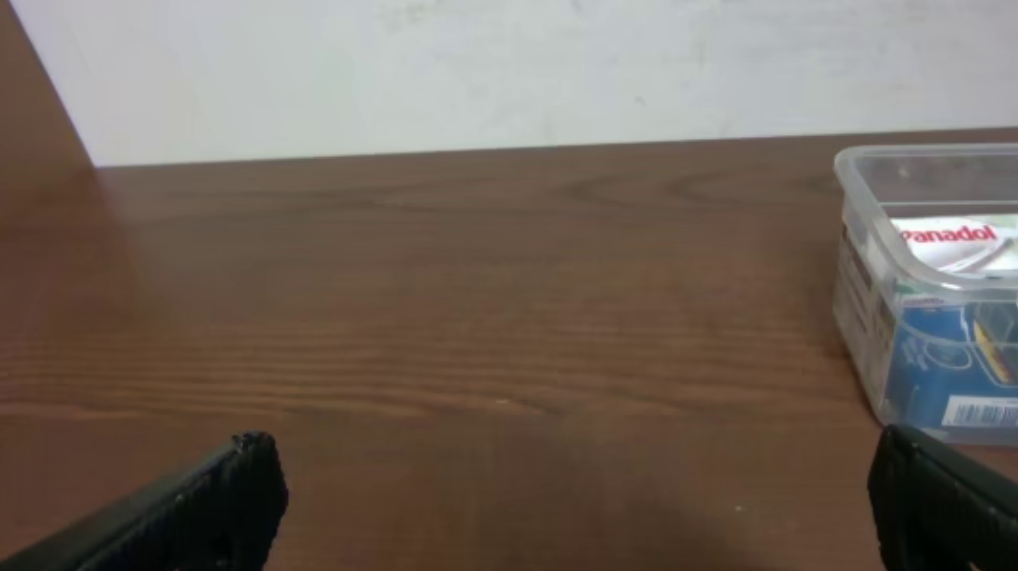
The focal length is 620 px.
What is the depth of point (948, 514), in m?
0.08
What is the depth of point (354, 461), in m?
0.30
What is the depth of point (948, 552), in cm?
7.9
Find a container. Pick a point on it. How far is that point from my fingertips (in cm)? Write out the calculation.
Where the fingertips would meet: pixel (555, 459), depth ≈ 9.5 cm
Container: pixel (1009, 340), depth ≈ 25.5 cm
Ahead = object depth − fingertip depth = 25.5 − 9.5 = 16.0 cm
Right of the fingertips ≈ 18.7 cm
Down from the fingertips ≈ 0.8 cm
Distance = √(ahead² + right² + down²) = √(16.0² + 18.7² + 0.8²) = 24.6 cm
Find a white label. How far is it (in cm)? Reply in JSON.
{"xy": [975, 411], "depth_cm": 27.9}
